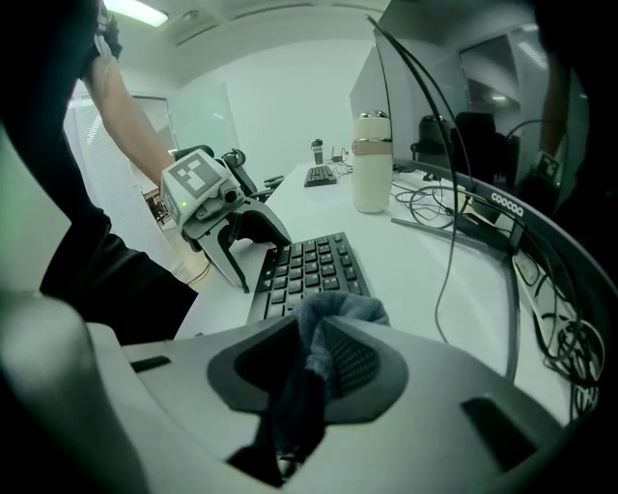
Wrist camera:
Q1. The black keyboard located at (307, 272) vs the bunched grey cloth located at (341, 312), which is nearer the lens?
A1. bunched grey cloth

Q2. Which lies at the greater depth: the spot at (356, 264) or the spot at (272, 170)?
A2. spot at (272, 170)

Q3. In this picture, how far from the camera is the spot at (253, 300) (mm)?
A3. 158

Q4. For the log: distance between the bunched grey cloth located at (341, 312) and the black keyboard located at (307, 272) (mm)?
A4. 70

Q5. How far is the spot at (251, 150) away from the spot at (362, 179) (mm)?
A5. 2370

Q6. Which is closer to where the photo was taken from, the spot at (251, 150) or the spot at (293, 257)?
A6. spot at (293, 257)

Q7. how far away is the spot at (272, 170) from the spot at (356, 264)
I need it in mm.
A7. 2354

